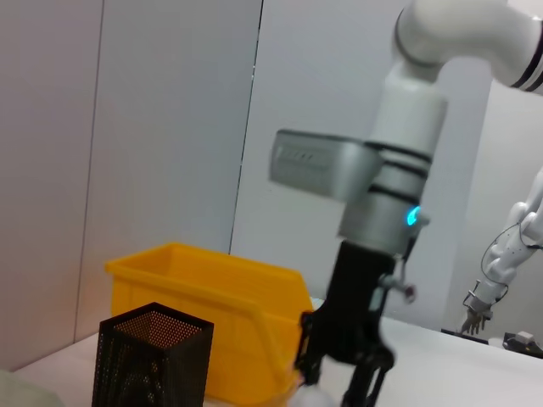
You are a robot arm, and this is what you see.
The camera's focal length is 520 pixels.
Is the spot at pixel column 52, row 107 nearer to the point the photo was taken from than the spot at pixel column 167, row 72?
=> yep
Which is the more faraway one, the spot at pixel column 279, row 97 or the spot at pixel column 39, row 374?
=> spot at pixel column 279, row 97
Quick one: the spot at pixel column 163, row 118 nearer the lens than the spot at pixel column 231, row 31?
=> yep
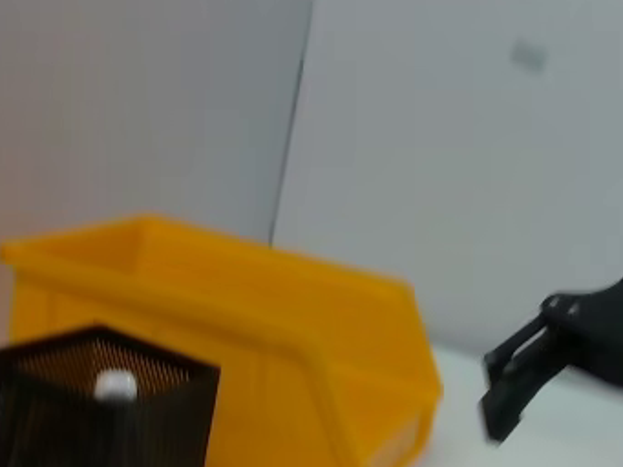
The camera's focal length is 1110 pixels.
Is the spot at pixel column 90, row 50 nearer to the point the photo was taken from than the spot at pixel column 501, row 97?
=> yep
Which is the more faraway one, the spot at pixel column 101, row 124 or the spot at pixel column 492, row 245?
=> spot at pixel column 492, row 245
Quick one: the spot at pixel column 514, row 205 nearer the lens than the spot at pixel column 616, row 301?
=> nope
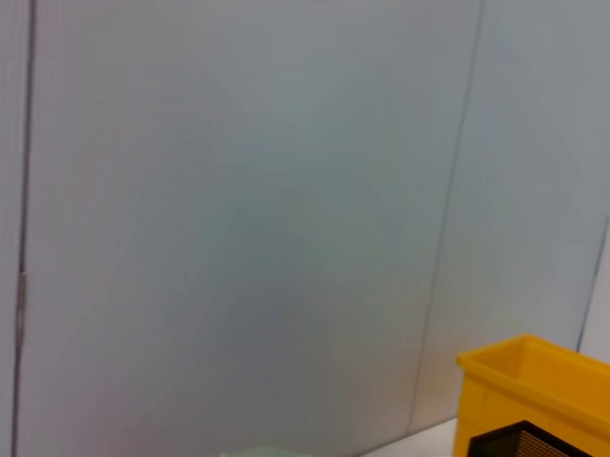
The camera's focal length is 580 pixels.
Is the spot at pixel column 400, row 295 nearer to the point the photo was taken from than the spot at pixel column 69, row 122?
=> nope
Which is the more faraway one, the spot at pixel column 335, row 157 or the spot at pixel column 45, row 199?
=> spot at pixel column 335, row 157
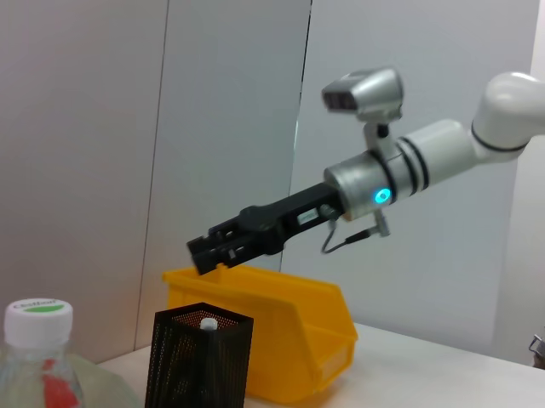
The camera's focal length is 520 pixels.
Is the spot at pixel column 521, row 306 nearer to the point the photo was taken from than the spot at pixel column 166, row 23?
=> nope
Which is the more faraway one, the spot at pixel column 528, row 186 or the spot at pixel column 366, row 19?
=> spot at pixel column 528, row 186
